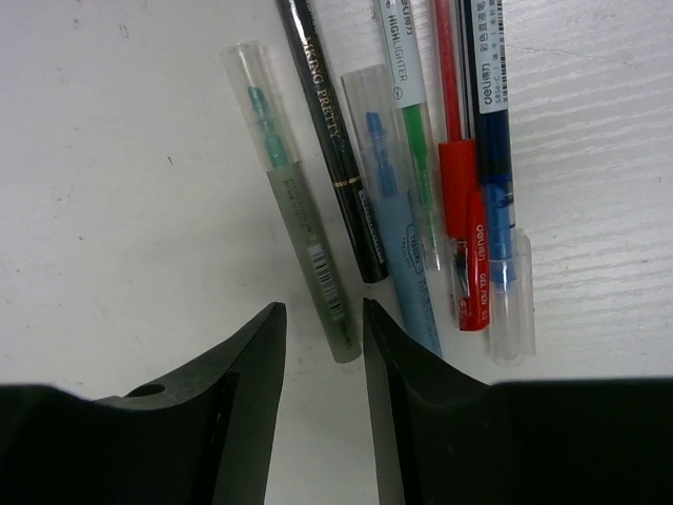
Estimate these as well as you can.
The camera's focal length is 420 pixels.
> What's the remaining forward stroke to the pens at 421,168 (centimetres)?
2.1 centimetres
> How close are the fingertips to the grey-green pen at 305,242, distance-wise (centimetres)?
2.5 centimetres
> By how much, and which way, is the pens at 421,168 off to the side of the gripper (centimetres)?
3.1 centimetres to the right
